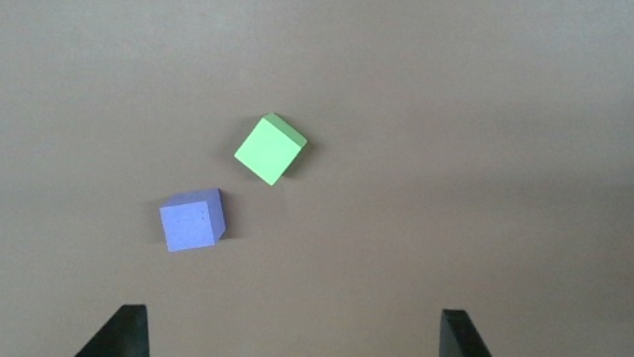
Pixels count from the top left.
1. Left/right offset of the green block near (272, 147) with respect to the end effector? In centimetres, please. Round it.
Probably 5 centimetres to the left.
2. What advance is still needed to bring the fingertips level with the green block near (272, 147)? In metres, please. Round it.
Close to 0.44 metres.
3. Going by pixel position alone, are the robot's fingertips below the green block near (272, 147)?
Yes.
